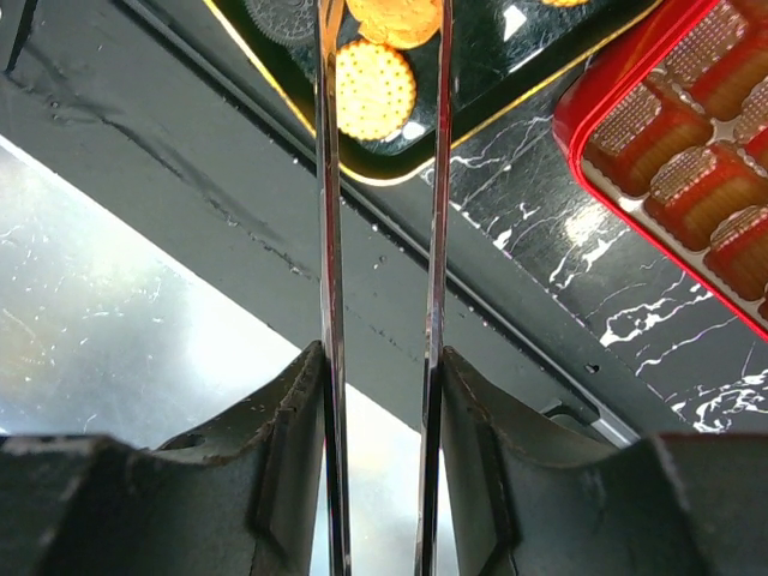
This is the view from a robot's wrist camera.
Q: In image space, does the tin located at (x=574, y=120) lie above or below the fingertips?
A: above
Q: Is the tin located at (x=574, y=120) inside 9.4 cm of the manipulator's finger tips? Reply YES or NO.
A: NO
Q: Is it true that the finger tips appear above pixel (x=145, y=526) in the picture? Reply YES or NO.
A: YES
